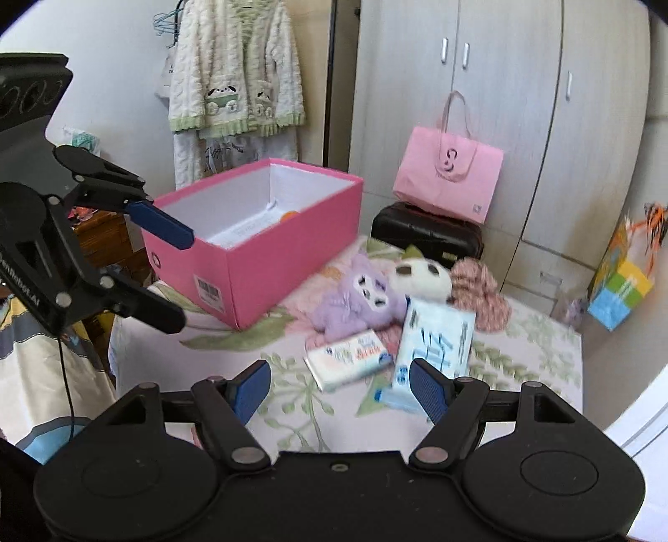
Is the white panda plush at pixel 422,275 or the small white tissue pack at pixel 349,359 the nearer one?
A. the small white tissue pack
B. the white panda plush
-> A
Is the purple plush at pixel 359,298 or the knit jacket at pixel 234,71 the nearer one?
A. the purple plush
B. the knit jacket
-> A
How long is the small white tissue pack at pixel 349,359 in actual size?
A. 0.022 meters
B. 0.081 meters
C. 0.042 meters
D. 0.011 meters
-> B
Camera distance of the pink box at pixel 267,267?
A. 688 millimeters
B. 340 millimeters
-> B
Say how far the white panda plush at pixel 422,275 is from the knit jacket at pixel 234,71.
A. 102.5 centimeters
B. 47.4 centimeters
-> A
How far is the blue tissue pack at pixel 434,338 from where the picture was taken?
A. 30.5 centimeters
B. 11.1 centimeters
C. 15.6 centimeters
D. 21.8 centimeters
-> A
